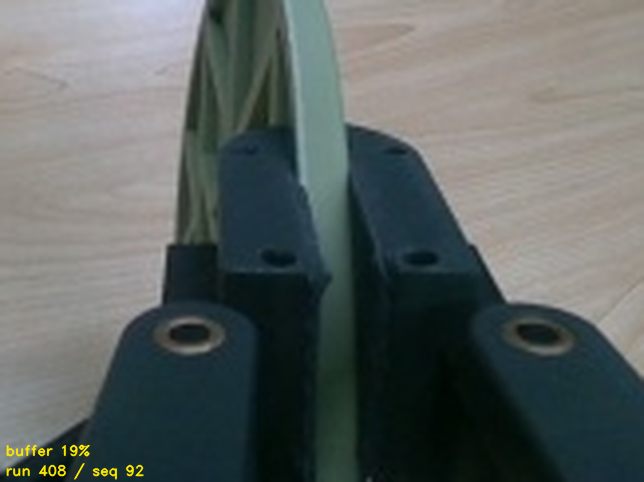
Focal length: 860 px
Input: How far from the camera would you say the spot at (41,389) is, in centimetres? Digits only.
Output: 24.1
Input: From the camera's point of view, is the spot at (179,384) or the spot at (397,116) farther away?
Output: spot at (397,116)
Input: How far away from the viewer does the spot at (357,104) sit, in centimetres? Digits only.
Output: 35.5
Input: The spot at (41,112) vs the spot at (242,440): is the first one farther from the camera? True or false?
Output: true
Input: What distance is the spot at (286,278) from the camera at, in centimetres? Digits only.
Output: 7.9
